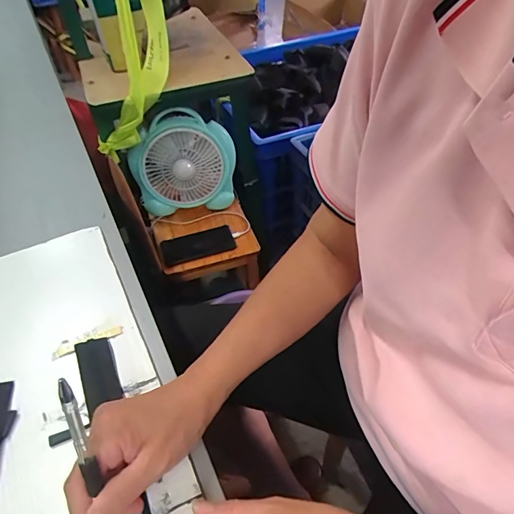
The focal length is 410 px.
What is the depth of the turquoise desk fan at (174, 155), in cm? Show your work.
Endpoints: (173, 107), (172, 214)
True span ≈ 25.2 cm
Span in pixels = √((173 - 172)² + (214 - 107)²) = 107 px
Depth = focal length · true span / span in pixels = 410 · 25.2 / 107 = 96.6 cm
